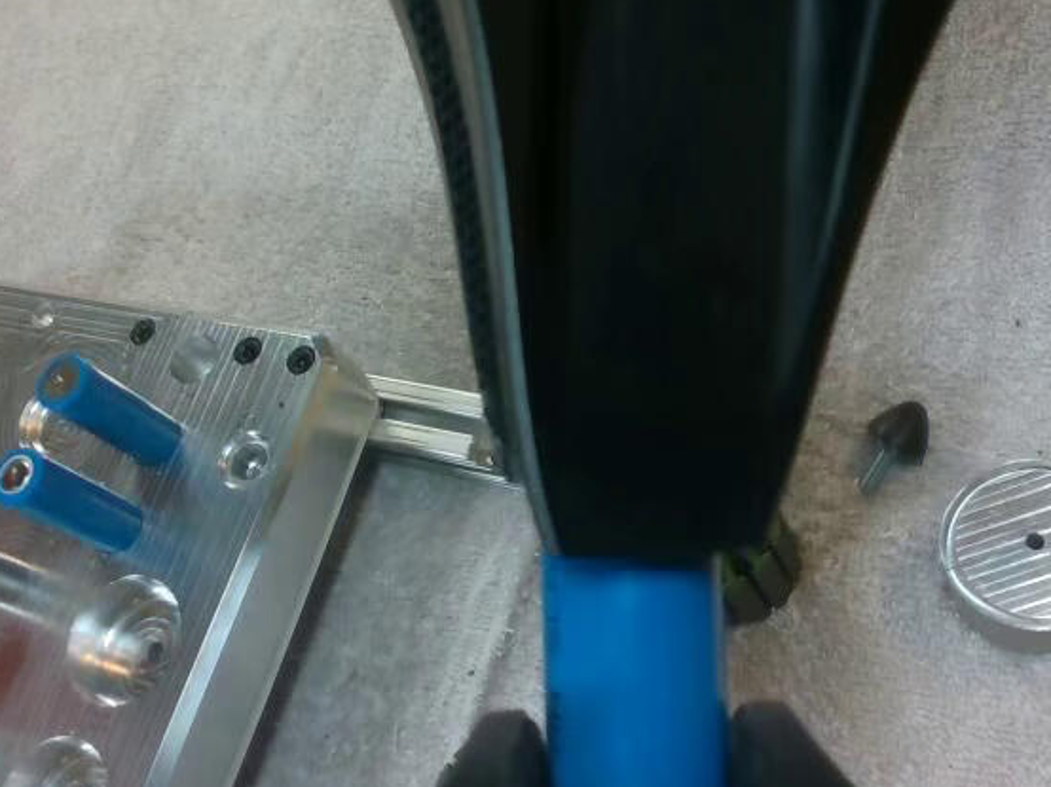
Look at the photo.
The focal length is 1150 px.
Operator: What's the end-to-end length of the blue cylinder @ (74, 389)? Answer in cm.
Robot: 4.7 cm
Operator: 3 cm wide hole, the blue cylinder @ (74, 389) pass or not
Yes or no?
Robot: yes
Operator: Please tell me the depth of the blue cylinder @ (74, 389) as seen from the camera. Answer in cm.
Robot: 33.8 cm
